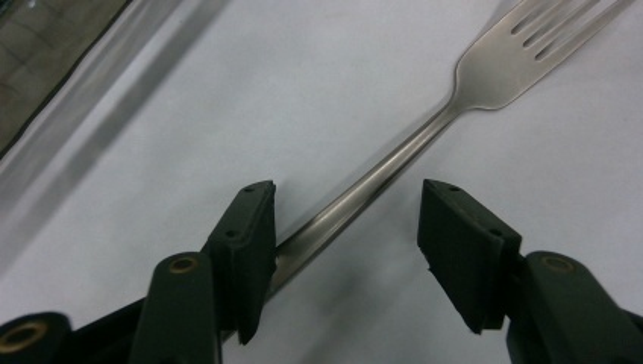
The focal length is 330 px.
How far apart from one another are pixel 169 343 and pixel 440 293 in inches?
3.57

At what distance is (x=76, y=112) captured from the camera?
0.371ft

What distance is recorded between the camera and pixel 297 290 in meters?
0.112

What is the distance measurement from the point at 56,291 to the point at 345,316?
0.100m

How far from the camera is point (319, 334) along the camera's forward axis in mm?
111

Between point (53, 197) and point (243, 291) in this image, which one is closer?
point (243, 291)

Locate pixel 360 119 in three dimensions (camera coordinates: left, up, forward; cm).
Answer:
(-1.3, 2.2, 11.2)

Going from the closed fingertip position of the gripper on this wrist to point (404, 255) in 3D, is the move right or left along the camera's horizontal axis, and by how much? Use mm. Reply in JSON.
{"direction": "right", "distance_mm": 18}

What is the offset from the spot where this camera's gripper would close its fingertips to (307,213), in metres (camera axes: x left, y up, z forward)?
(0.014, -0.003, -0.001)

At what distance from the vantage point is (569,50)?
0.111 meters

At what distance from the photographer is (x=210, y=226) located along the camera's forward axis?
0.113 meters

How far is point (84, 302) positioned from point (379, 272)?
0.102 meters

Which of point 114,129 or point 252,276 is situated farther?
point 114,129

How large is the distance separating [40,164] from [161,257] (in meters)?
0.053

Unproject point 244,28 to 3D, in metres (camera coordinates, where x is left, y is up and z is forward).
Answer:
(0.026, 0.053, 0.113)

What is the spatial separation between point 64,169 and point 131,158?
0.024 meters

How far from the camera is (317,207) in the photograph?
0.112 metres

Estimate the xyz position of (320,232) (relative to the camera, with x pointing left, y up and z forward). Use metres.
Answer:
(0.000, -0.017, 0.110)

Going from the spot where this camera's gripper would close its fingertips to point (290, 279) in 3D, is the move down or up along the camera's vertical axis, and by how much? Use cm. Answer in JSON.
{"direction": "down", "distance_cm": 2.6}

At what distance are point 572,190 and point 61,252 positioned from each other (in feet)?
0.580

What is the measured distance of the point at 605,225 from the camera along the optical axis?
0.364 ft

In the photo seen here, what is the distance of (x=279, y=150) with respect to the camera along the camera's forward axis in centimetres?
11.3

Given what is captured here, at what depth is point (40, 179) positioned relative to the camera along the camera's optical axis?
4.46 inches

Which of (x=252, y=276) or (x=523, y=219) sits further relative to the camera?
(x=523, y=219)

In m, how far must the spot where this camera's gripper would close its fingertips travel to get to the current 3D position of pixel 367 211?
0.007
